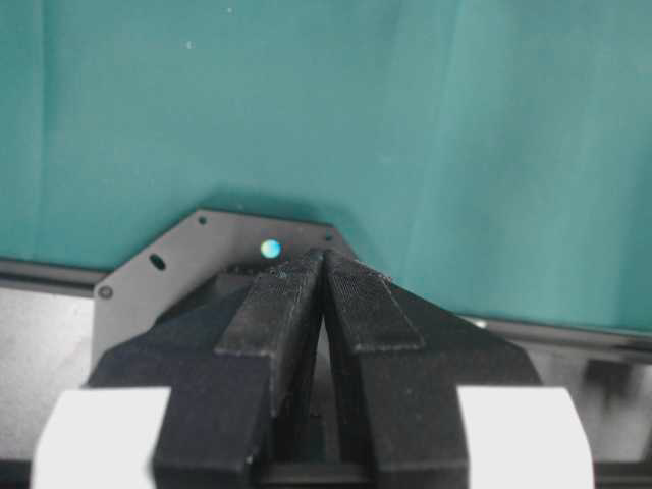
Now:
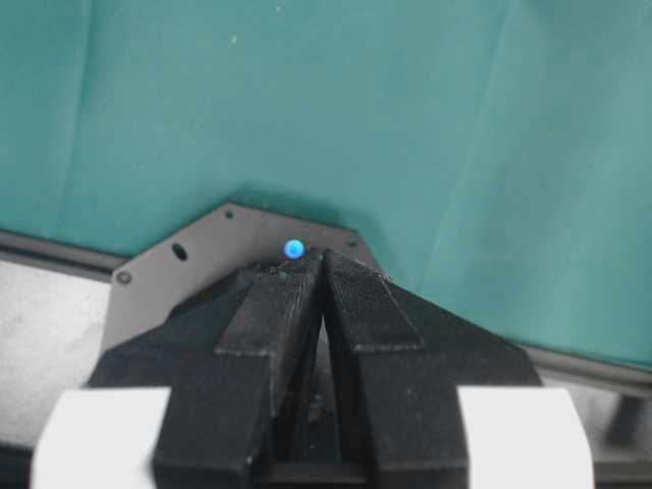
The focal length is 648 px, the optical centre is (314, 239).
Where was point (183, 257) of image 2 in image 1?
[162, 266]
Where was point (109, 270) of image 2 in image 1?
[90, 286]
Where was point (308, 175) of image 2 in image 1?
[278, 175]
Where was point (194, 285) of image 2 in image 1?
[175, 293]
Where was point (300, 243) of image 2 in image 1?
[275, 243]
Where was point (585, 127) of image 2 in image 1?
[549, 102]
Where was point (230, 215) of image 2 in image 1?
[203, 221]
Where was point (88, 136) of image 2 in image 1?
[56, 156]
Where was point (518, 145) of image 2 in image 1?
[483, 126]
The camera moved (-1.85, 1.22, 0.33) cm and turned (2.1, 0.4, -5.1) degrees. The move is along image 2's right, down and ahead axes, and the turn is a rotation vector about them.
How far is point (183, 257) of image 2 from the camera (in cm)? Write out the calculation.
In image 1: (162, 266)
Lens distortion: small
Without the rotation = (162, 266) rotated by (-2.1, -0.4, 5.1) degrees = (154, 276)
Disparity in x = 154 - 183 = -29 px
Pixels from centre = 154 - 314 = -160 px
Depth = (focal length * move right - pixels from centre * move ahead) / disparity = (648 * (-1.85) - (-160) * 0.33) / (-29) = (-1198.8 - (-52.8)) / (-29) = -1146 / (-29) = 39.5 cm
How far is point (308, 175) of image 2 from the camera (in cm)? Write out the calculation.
In image 1: (278, 175)
Lens distortion: small
Without the rotation = (278, 175) rotated by (-2.1, -0.4, 5.1) degrees = (278, 196)
Disparity in x = 278 - 308 = -30 px
Pixels from centre = 278 - 314 = -36 px
Depth = (focal length * move right - pixels from centre * move ahead) / disparity = (648 * (-1.85) - (-36) * 0.33) / (-30) = (-1198.8 - (-11.88)) / (-30) = -1186.92 / (-30) = 39.6 cm
